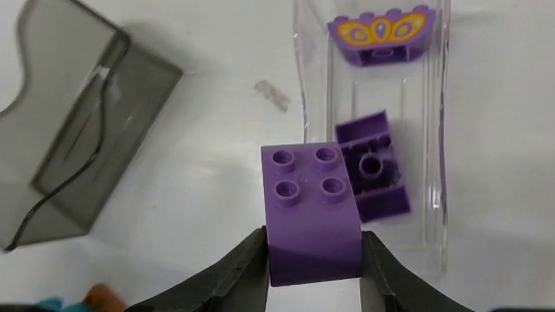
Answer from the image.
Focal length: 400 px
Turned upside down by a half turn, would the image show the grey container at pixel 80,142 in its left half?
=> no
Would tapping the grey container at pixel 80,142 from the right move it closer to the middle of the image?
=> no
